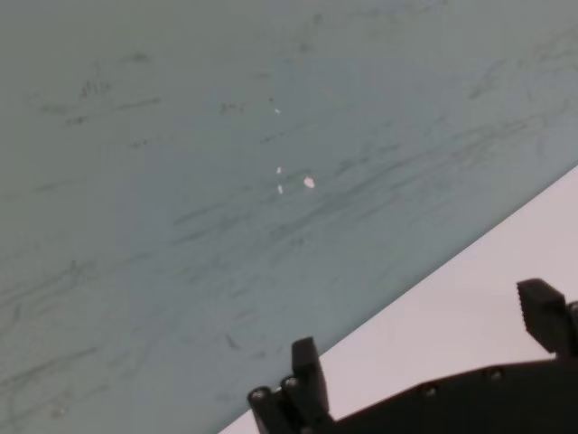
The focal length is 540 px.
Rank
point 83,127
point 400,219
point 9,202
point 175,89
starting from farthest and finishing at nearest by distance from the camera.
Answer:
point 400,219 > point 175,89 > point 83,127 > point 9,202

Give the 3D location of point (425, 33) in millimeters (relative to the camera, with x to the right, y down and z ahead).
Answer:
(113, -168, 475)

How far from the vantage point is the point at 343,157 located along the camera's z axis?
1.396ft

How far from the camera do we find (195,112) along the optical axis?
353 millimetres

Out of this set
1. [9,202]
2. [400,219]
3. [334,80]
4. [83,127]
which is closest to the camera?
[9,202]

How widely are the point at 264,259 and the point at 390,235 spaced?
0.126 metres

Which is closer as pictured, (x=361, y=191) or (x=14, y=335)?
(x=14, y=335)

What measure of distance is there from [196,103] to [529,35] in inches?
15.24

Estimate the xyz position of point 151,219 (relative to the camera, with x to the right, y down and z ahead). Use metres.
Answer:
(-0.090, -0.005, 0.337)

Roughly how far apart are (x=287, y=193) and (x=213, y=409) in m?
0.157

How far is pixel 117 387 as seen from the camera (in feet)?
1.076

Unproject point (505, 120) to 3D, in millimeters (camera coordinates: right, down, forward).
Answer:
(208, -106, 544)

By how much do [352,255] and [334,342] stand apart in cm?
7.0

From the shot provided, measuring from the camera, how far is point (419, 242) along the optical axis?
1.567 ft

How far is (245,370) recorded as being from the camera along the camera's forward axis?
0.378 metres

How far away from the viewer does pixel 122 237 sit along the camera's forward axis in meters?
0.328

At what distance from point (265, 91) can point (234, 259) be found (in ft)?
0.394

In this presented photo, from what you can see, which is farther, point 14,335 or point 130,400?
point 130,400

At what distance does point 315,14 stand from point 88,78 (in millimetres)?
178

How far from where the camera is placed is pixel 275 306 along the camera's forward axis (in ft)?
1.285

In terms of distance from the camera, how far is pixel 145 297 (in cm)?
33.6

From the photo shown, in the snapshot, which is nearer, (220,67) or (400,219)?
(220,67)

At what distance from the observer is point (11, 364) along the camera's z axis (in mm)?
295
